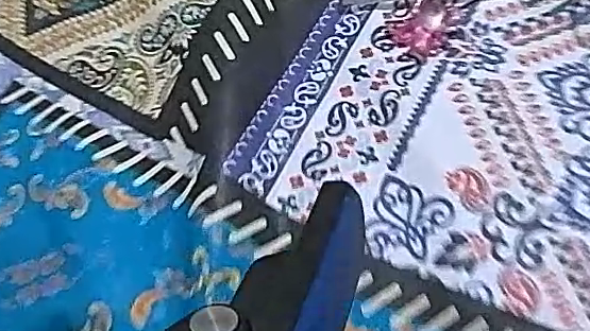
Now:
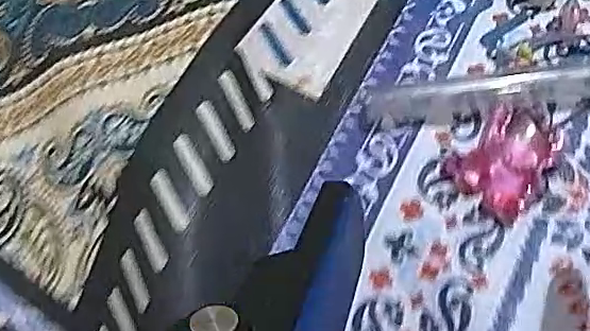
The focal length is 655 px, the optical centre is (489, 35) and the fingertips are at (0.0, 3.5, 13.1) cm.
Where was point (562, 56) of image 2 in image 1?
out of view
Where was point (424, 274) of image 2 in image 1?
[372, 87]
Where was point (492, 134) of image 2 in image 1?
[416, 13]
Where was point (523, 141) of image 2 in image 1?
[436, 17]
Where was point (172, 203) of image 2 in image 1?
[225, 47]
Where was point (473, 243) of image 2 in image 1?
[402, 71]
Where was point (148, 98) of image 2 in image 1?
out of view
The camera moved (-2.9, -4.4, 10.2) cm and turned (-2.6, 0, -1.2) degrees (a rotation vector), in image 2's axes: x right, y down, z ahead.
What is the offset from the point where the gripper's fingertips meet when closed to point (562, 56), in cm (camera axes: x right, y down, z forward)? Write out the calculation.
Same point in image 1: out of view, so can't triangulate
Estimated depth ≈ 16.8 cm
Right of the camera = (x - centre x) × depth / focal length = (562 - 489) × 16.8 / 655 = 1.9 cm
Down from the camera = (y - centre y) × depth / focal length = (56 - 35) × 16.8 / 655 = 0.5 cm
Offset = (right, down, depth) - fingertips = (1.9, 0.5, 16.8) - (0.0, 3.5, 13.1) = (1.9, -3.0, 3.7) cm
Between the fingers? no
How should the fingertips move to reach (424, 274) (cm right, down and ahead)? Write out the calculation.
Same point in image 1: (372, 87)
Lens distortion: noticeable, but triangulation still works here
Corrected for the turn = (372, 87) rotated by (2.6, 0, 1.2) degrees = (372, 55)
Disparity in y = 55 - 274 = -219 px
Pixels from centre = 55 - 35 = 20 px
Depth = (focal length × move down - pixels from centre × move ahead) / disparity = (655 × (-4.4) - 20 × 10.2) / (-219) = (-2882 - 204) / (-219) = -3086 / (-219) = 14.1 cm
Right of the camera ≈ -1.5 cm
Down from the camera ≈ 5.4 cm
Offset = (right, down, depth) - fingertips = (-1.5, 5.4, 14.1) - (0.0, 3.5, 13.1) = (-1.5, 1.9, 1.0) cm
Between the fingers? no
